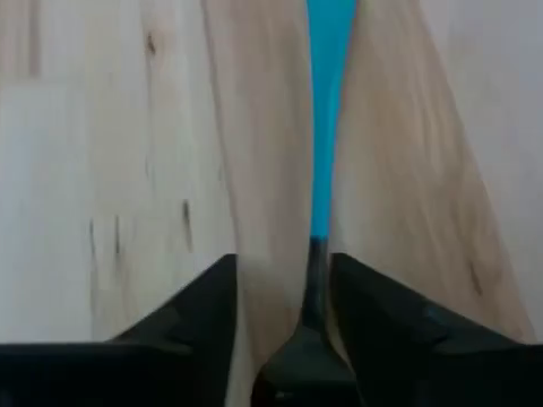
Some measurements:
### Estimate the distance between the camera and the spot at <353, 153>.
around 11.2cm

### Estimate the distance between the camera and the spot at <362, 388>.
around 8.6cm

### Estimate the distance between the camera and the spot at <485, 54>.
around 11.4cm

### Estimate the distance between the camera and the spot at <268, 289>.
around 10.5cm

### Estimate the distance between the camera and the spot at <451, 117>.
around 11.0cm

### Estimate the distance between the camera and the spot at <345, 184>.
around 11.0cm

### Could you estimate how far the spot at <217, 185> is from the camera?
around 11.7cm

